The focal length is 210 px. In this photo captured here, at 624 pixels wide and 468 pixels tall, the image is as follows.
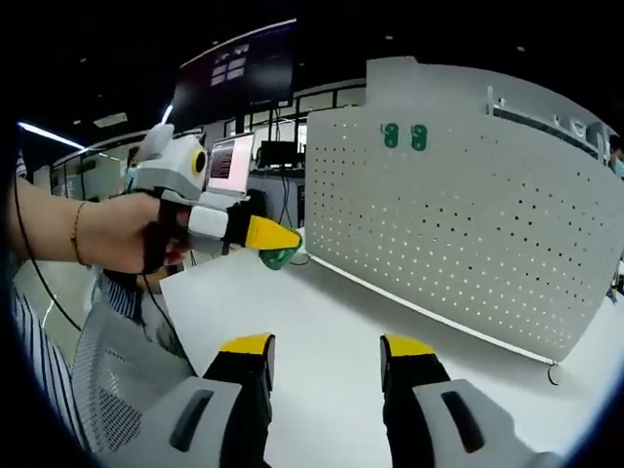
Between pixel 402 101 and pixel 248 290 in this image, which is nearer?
pixel 248 290

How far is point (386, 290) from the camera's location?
0.413m

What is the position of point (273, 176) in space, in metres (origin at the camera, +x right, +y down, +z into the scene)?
(-0.648, -0.800, 2.493)

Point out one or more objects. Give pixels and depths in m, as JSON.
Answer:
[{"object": "pegboard", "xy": [468, 234], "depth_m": 0.268}, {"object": "mounted hooks", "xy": [419, 137], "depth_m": 0.279}, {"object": "lit monitor", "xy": [229, 161], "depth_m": 0.717}]

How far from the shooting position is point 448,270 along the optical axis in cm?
30.7

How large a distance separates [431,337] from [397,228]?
8.31 inches

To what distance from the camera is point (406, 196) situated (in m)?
0.329

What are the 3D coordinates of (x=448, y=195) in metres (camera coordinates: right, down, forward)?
(0.194, -0.069, 0.277)

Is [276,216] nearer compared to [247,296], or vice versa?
[247,296]

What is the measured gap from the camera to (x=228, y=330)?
310 mm

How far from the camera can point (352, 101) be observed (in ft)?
10.747

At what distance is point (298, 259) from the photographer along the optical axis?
21.42 inches

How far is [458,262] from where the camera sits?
0.955ft

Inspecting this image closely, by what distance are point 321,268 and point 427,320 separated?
0.281 metres

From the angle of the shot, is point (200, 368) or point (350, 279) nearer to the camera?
point (200, 368)

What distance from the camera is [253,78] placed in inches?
18.98

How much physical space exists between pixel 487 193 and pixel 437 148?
104 millimetres

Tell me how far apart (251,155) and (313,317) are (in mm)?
572
